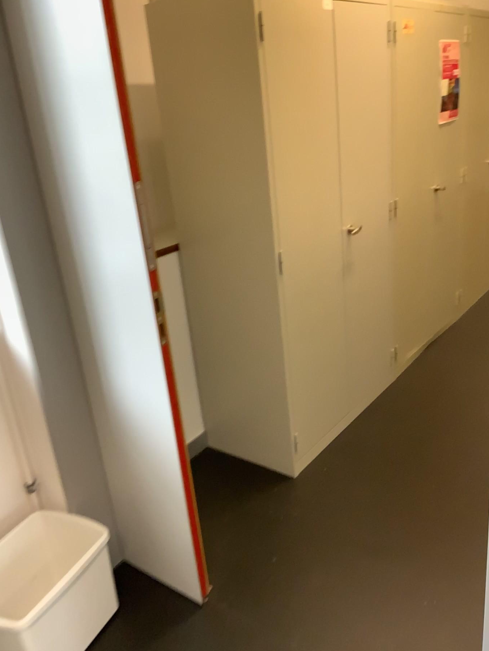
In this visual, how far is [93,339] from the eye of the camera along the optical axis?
5.71 ft

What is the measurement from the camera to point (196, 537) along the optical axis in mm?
2007

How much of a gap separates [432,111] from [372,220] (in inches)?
34.0

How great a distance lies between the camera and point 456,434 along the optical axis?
268 cm

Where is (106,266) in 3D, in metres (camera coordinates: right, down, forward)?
(-0.37, -0.16, 1.56)

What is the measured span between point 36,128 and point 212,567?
1.55m

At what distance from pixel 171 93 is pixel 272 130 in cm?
41

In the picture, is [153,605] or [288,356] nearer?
[153,605]

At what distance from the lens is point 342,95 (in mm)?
2370

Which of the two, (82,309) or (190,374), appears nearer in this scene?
(82,309)

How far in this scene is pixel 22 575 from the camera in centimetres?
193

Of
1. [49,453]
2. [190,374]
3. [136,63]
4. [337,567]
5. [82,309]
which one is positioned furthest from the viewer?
[190,374]

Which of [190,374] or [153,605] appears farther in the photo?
[190,374]

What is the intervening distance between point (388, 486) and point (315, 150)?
1383 mm

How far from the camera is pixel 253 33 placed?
1862 millimetres

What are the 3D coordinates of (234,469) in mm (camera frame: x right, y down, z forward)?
(-45, 642, 2603)

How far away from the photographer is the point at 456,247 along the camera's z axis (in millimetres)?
3849

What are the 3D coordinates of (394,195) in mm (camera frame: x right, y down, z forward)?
(761, -659, 2937)

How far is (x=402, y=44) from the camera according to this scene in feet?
8.97

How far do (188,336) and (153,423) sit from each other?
2.92ft

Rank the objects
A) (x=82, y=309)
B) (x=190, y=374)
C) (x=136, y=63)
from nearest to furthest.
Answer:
(x=82, y=309), (x=136, y=63), (x=190, y=374)

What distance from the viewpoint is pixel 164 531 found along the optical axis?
1862 millimetres

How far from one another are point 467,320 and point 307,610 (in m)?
2.72
